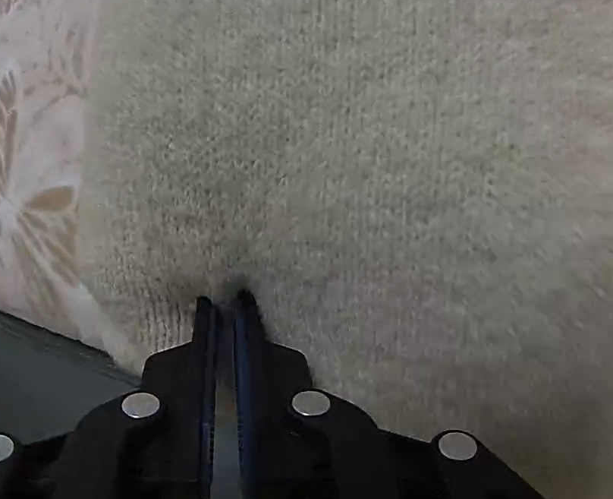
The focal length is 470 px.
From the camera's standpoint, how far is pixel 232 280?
0.405 feet

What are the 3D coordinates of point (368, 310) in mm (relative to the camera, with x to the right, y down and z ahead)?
(15, 15, 114)

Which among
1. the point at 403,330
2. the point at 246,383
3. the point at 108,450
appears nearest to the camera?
the point at 108,450

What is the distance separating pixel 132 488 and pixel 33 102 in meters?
0.21

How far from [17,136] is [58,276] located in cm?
8.1

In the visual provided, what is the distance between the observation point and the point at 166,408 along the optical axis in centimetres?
7.6

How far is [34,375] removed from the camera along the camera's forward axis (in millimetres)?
218

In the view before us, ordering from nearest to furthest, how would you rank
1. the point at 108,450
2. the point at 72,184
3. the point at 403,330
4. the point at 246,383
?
the point at 108,450 → the point at 246,383 → the point at 403,330 → the point at 72,184

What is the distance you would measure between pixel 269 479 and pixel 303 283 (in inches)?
2.29

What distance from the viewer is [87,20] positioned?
20.2 centimetres

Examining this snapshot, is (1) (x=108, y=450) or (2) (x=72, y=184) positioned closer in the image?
(1) (x=108, y=450)

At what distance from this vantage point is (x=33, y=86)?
0.21 m

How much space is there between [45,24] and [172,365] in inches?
9.13

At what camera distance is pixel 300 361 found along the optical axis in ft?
0.32

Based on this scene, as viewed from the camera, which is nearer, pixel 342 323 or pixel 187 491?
pixel 187 491

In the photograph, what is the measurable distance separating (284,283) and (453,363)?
47 mm

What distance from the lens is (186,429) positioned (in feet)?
0.25

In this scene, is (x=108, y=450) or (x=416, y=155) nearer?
(x=108, y=450)

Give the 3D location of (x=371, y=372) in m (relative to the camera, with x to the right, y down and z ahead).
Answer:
(0.017, 0.031, 0.117)

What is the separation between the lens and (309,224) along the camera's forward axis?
0.12 metres

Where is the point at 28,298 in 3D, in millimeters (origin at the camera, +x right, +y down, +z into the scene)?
(-139, 28, 207)

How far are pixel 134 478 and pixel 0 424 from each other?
228mm

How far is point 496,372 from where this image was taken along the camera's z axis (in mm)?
105
